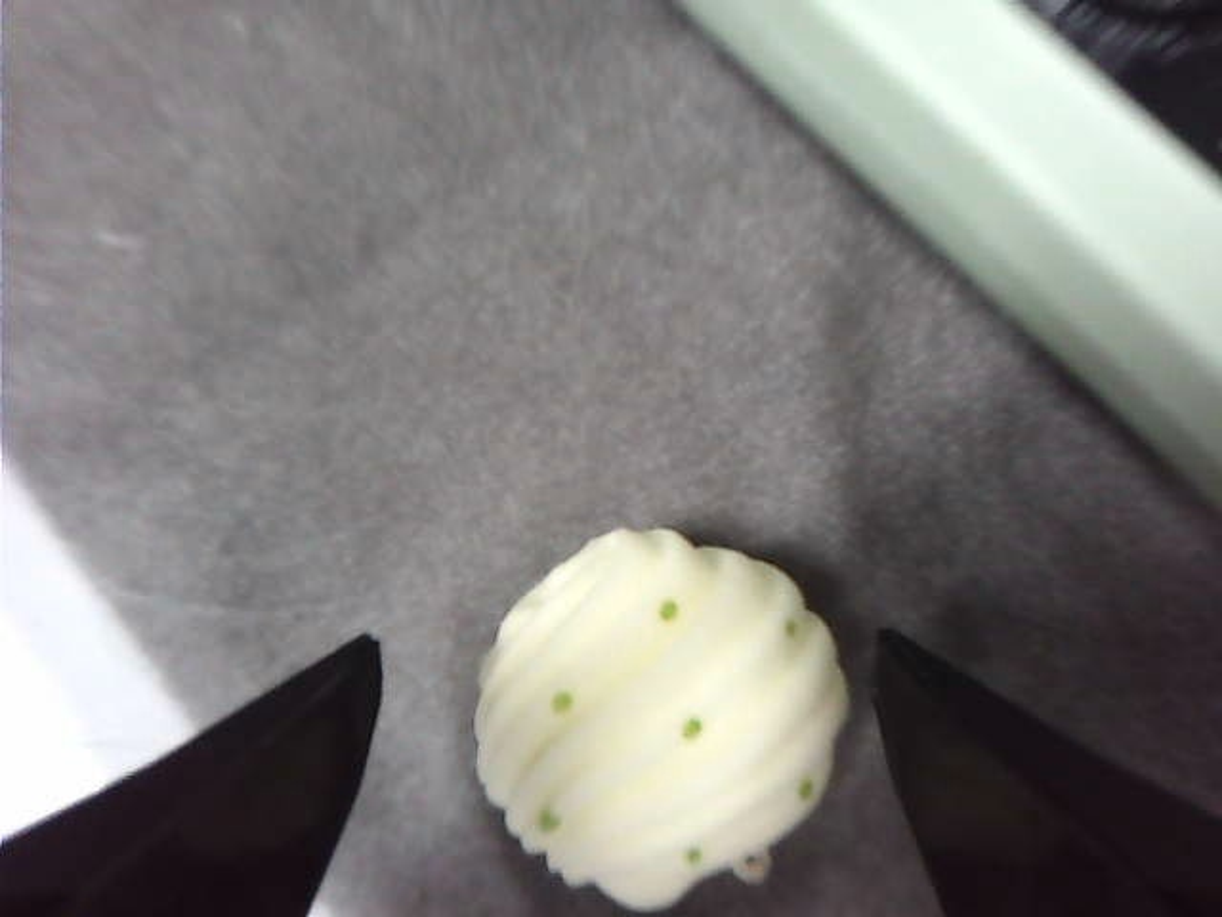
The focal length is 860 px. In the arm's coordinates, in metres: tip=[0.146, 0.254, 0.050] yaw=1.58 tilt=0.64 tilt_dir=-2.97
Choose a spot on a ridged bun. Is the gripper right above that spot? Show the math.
Ridged bun: at (659, 717)
Going straight down, the gripper lands at: (633, 662)
Error right in the picture ≈ 0.004 m
Error up in the picture ≈ -0.007 m
Picture right, in the arm's axes = (cos(yaw), sin(yaw)) = (cos(1.58), sin(1.58)) = (-0.009, 1.000)
Picture up, in the arm's axes = (-sin(yaw), cos(yaw)) = (-1.000, -0.009)
Move = error right × picture right + error up × picture up = 0.004 × (-0.009, 1.000) + (-0.007) × (-1.000, -0.009) = (0.007, 0.004) m
Target = tip + move = (0.146, 0.254) + (0.007, 0.004) = (0.153, 0.258) m
Length of the move = √(0.007² + 0.004²) = 0.008 m
Lined up (within 0.02 m)? 0.008 < 0.02, so yes
